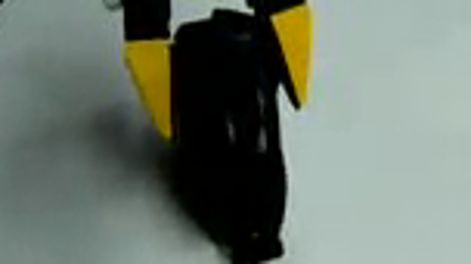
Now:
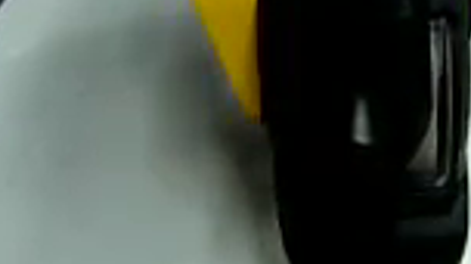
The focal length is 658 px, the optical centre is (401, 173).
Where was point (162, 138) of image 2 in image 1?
[103, 174]
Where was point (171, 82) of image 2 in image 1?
[91, 133]
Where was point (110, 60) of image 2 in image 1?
[52, 134]
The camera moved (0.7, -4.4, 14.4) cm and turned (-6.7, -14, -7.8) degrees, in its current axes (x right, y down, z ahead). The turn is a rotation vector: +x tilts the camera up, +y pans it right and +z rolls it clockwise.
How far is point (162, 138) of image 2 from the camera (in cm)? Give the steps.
In image 1: (103, 174)
Lens distortion: too large to triangulate
Depth ≈ 21.2 cm
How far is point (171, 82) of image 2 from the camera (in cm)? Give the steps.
In image 1: (91, 133)
Lens distortion: too large to triangulate
Depth ≈ 23.5 cm
